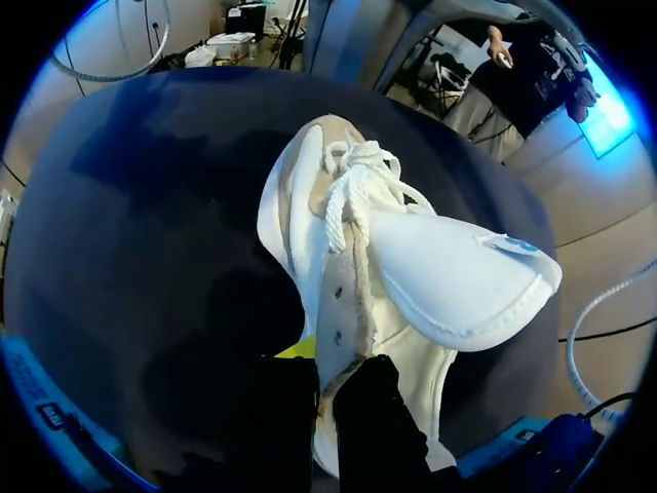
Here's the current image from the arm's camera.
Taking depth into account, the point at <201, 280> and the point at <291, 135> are 20.9 cm apart.
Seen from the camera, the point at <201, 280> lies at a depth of 18.6 cm.
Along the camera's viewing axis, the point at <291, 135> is 25.4 cm out.
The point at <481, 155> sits 37.2 cm from the camera.
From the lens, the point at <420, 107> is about 164.9 cm away.
